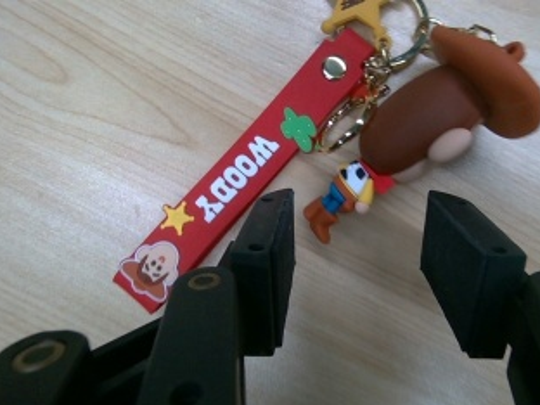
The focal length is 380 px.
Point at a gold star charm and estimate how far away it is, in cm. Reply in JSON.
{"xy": [179, 218], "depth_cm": 11.6}
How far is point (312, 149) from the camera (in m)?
0.123
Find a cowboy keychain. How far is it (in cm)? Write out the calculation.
Location: (340, 77)
Edge pixels: (141, 305), (380, 24)
Size in the image = √((380 - 141)² + (305 - 24)²) = 369 px
Real size ≈ 11.5 cm
Depth = focal length × real size / size in the image = 380 × 11.5 / 369 = 11.8 cm
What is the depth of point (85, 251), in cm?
12.8
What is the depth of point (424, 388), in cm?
12.6
